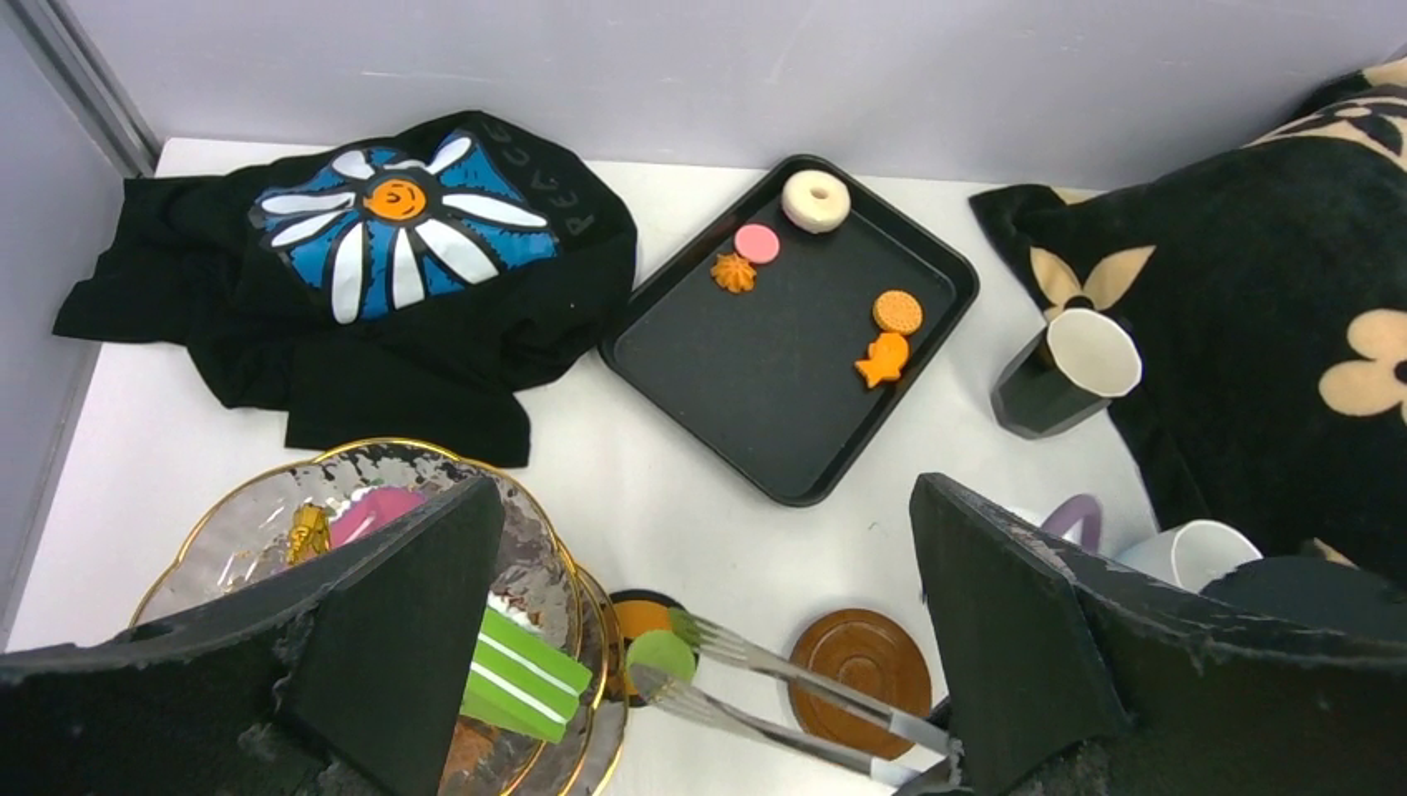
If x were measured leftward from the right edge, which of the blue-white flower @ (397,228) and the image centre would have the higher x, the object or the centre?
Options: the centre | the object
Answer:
the object
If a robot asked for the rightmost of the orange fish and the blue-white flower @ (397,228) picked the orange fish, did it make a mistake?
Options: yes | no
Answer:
no
